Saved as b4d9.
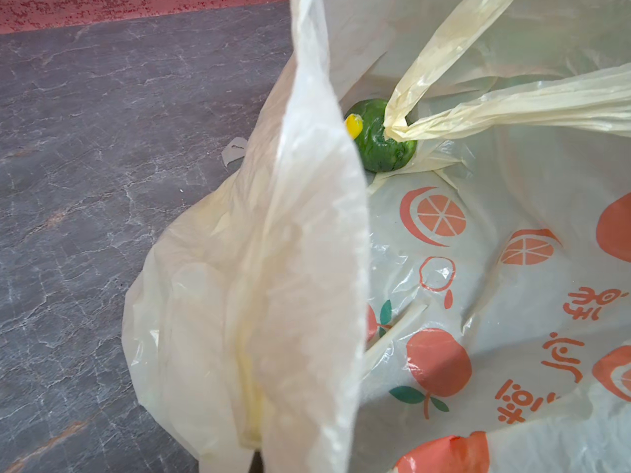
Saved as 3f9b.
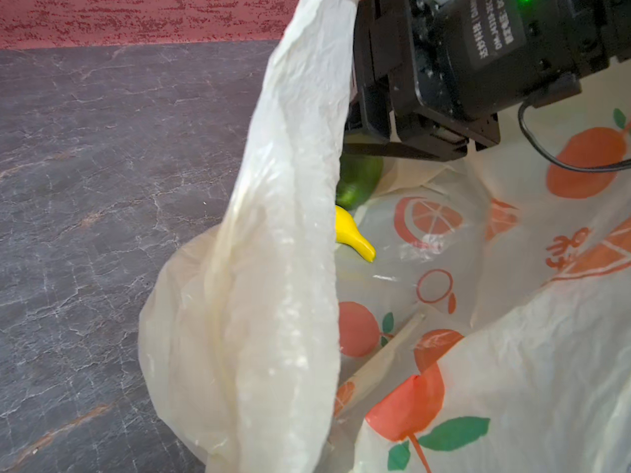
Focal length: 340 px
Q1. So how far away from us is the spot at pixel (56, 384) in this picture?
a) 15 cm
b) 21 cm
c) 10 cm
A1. b) 21 cm

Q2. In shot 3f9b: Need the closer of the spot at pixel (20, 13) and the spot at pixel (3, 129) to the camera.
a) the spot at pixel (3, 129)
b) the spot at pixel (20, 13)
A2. a) the spot at pixel (3, 129)

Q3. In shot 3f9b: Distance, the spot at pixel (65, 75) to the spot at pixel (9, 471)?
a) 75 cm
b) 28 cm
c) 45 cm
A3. c) 45 cm

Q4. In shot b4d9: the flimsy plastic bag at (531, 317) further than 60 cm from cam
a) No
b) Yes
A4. a) No

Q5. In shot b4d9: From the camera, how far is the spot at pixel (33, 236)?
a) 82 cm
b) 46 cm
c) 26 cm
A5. c) 26 cm

